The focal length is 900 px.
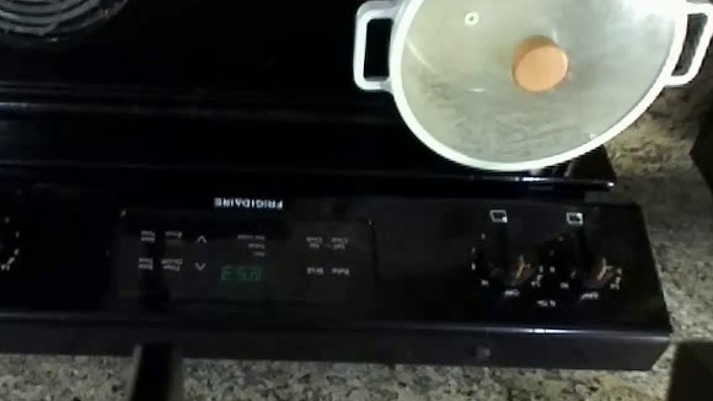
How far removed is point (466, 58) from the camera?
82.2 cm

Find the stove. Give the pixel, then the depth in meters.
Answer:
[232,267], 0.809 meters

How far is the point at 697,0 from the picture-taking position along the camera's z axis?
31.47 inches

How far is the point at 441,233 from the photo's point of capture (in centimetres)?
86.9

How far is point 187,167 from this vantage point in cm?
88.4

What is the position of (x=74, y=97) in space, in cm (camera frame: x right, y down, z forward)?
(-29.1, -10.6, 92.0)

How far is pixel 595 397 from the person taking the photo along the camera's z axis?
0.86m

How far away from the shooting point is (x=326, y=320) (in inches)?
30.96

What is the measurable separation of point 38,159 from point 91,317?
0.674 ft

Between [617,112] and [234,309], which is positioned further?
[617,112]

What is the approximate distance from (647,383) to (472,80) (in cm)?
33.5

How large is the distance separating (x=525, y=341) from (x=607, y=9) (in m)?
0.29

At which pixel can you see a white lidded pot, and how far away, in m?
(477, 94), 0.847 m

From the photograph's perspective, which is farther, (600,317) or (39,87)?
(39,87)

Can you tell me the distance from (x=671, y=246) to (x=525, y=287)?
27.5 cm

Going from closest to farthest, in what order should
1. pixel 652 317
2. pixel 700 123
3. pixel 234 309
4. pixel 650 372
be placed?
1. pixel 234 309
2. pixel 652 317
3. pixel 650 372
4. pixel 700 123

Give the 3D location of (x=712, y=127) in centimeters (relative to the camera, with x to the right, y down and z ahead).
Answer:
(39.2, -7.8, 106.5)

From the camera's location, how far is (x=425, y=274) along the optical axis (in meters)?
0.83

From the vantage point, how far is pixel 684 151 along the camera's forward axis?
1.11m
